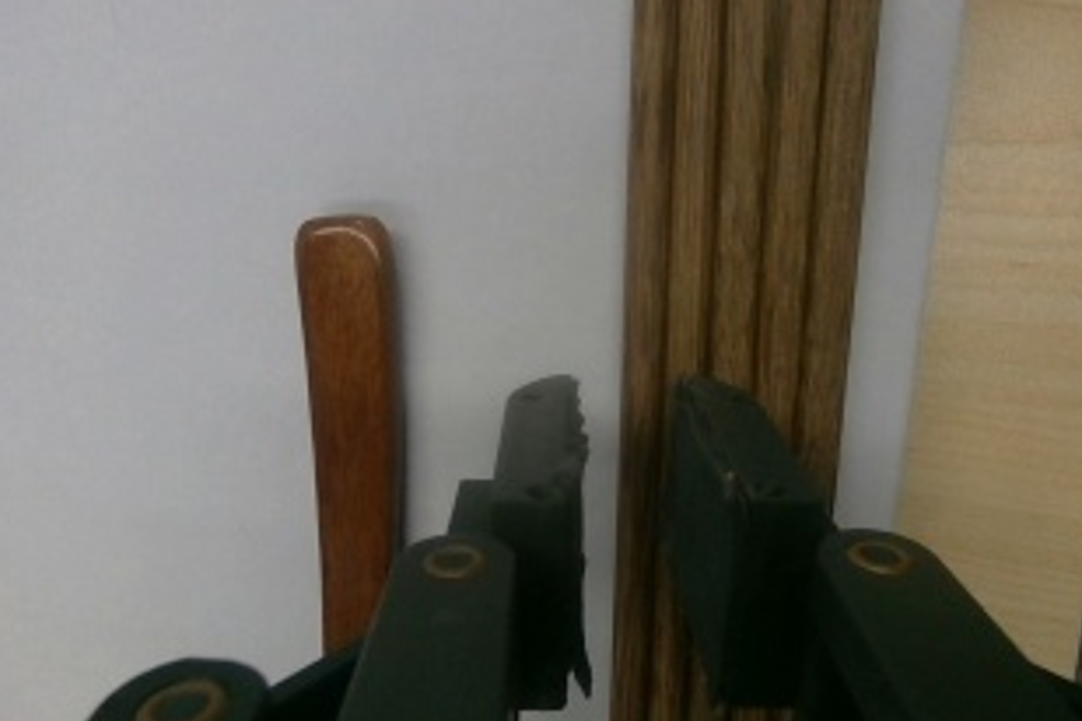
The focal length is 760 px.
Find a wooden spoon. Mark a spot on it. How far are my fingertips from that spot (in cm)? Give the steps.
Where the fingertips would meet: pixel (616, 430), depth ≈ 11.2 cm
Wooden spoon: pixel (341, 253), depth ≈ 12.2 cm
Forward = object depth - fingertip depth = 12.2 - 11.2 = 1.0 cm
Right of the fingertips ≈ -4.3 cm
Down from the fingertips ≈ -2.8 cm
Total distance = √(forward² + right² + down²) = √(1.0² + (-4.3)² + (-2.8)²) = 5.2 cm
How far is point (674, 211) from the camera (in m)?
0.12
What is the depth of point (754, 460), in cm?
7.7
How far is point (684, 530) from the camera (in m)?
0.09
